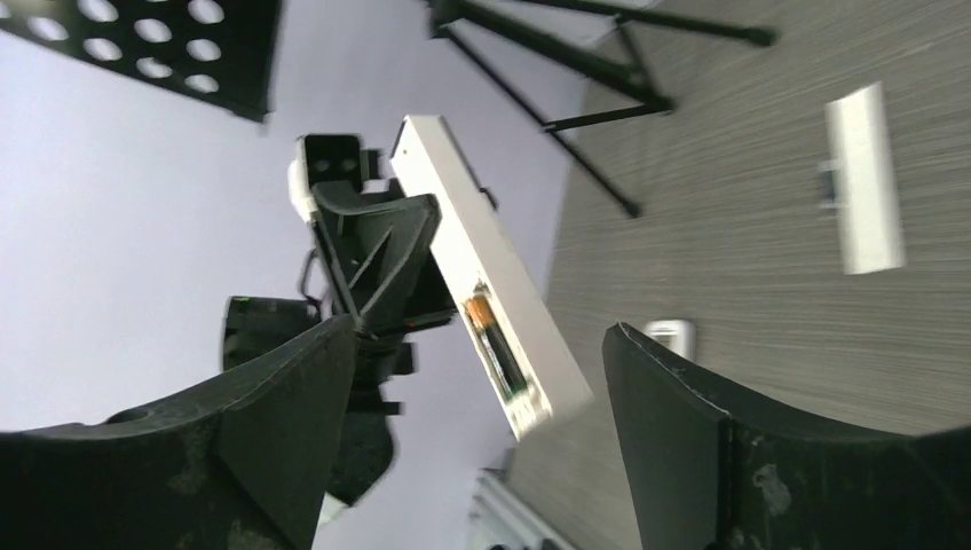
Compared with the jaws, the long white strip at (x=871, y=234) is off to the right.
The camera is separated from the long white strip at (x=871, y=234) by 356 millimetres.
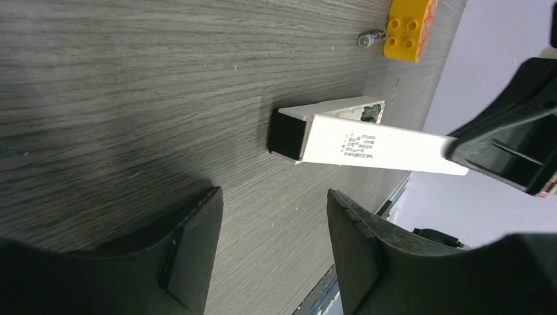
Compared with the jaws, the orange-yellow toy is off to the right.
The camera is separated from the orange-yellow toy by 251 millimetres.
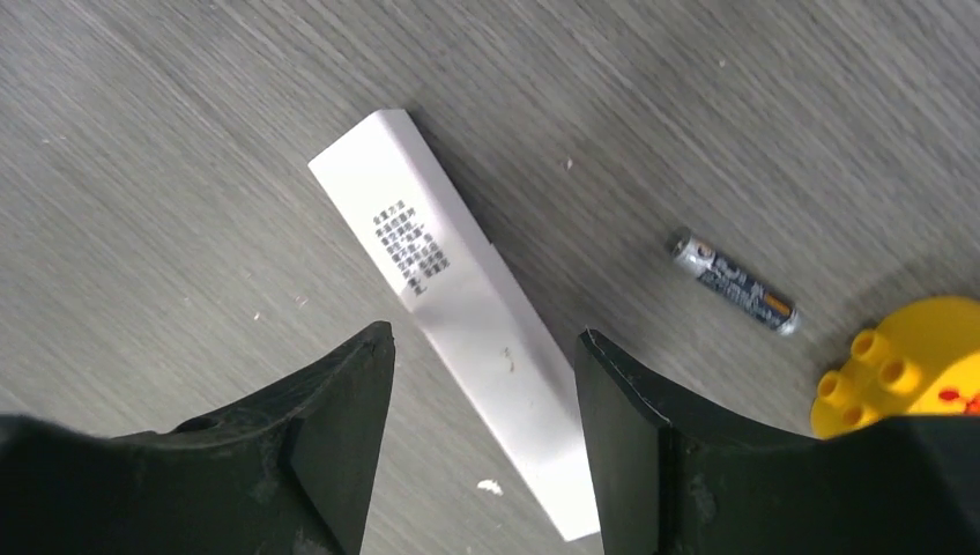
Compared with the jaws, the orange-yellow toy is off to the right.
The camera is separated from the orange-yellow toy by 127 millimetres.
